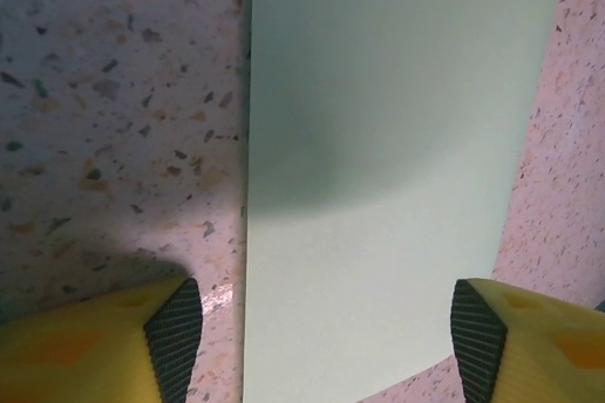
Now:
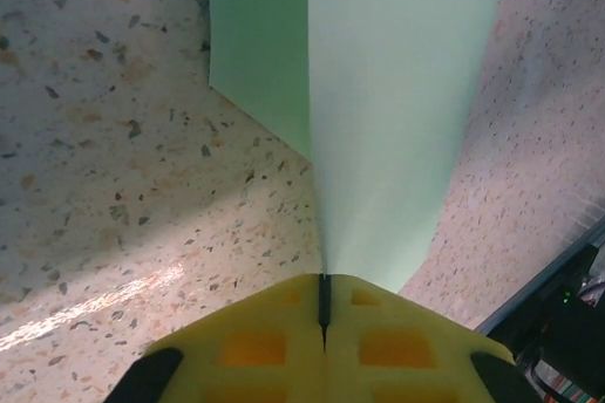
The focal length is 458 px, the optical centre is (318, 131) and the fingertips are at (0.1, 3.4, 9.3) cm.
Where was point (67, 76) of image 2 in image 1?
[150, 193]
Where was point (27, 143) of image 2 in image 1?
[115, 255]
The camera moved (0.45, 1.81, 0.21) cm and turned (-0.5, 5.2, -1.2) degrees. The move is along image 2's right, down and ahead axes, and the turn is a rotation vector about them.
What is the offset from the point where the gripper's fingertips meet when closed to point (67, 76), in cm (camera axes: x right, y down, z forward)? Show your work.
In image 1: (150, 193)
Lens distortion: small
With the camera's turn undone = (150, 193) rotated by (0.5, -5.2, 1.2) degrees = (100, 187)
Parallax in y = 187 - 76 = 111 px
Pixels from centre = 187 - 131 = 56 px
Depth = (focal length × move down - pixels from centre × move ahead) / parallax = (458 × 1.81 - 56 × 0.21) / 111 = (828.98 - 11.76) / 111 = 817.22 / 111 = 7.4 cm
Right of the camera = (x - centre x) × depth / focal length = (67 - 318) × 7.4 / 458 = -4.1 cm
Down from the camera = (y - centre y) × depth / focal length = (76 - 131) × 7.4 / 458 = -0.9 cm
Offset = (right, down, depth) - fingertips = (-4.1, -0.9, 7.4) - (0.1, 3.4, 9.3) = (-4.2, -4.3, -1.9) cm
Would closing now pinch that exact spot? no
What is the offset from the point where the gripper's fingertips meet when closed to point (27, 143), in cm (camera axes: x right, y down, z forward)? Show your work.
In image 1: (115, 255)
Lens distortion: small
With the camera's turn undone = (115, 255) rotated by (0.5, -5.2, 1.2) degrees = (61, 251)
Parallax in y = 251 - 143 = 108 px
Pixels from centre = 251 - 131 = 120 px
Depth = (focal length × move down - pixels from centre × move ahead) / parallax = (458 × 1.81 - 120 × 0.21) / 108 = (828.98 - 25.2) / 108 = 803.78 / 108 = 7.4 cm
Right of the camera = (x - centre x) × depth / focal length = (27 - 318) × 7.4 / 458 = -4.7 cm
Down from the camera = (y - centre y) × depth / focal length = (143 - 131) × 7.4 / 458 = 0.2 cm
Offset = (right, down, depth) - fingertips = (-4.7, 0.2, 7.4) - (0.1, 3.4, 9.3) = (-4.8, -3.2, -1.9) cm
Would closing now pinch that exact spot? no
